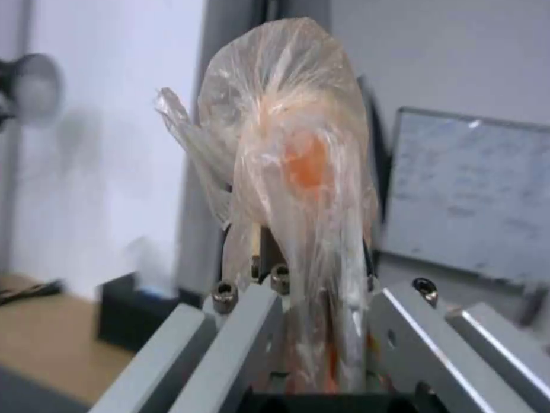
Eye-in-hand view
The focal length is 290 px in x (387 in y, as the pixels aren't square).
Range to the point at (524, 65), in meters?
About 2.28 m
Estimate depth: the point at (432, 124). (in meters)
About 2.43 m
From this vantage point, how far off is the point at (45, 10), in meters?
About 0.80 m
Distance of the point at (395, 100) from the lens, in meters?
About 2.53 m
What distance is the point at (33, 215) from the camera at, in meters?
About 0.83 m
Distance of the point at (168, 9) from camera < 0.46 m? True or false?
False
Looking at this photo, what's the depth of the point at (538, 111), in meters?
About 2.26 m
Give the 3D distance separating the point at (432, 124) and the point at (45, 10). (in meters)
About 2.54 m
